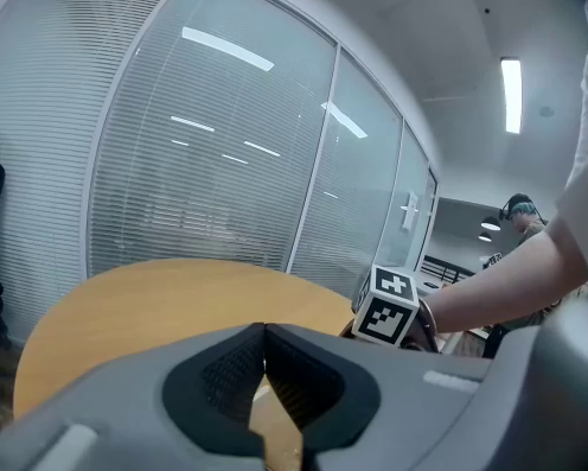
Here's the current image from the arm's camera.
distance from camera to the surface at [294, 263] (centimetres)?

Roughly 114.8 cm

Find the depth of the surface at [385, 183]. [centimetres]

Roughly 162.5 cm

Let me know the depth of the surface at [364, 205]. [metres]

Roughly 1.477 m

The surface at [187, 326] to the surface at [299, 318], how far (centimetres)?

Roughly 31.5 cm

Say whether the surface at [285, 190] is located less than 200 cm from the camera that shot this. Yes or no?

Yes

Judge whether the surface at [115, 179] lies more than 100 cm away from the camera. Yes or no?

No

